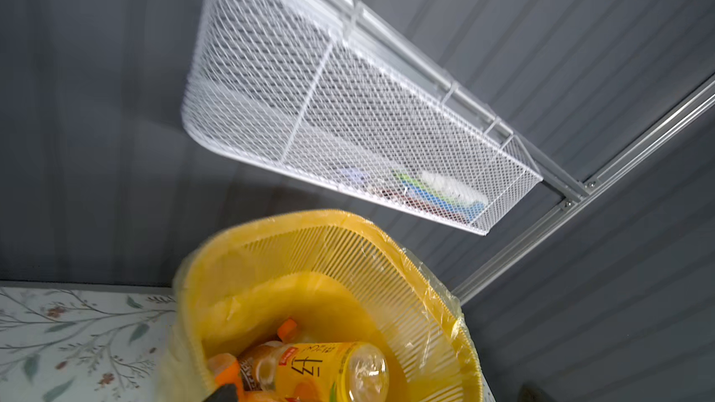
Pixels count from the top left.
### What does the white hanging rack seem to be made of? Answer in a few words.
White-coated metal mesh

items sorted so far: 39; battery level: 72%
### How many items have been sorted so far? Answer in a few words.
39 items

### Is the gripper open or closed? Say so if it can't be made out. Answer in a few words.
Can't tell from this view

### What about the yellow-label bottle at (330, 380), within 40 centimeters of the jaw tips?
yes

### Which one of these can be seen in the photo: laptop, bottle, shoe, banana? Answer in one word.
Bottle

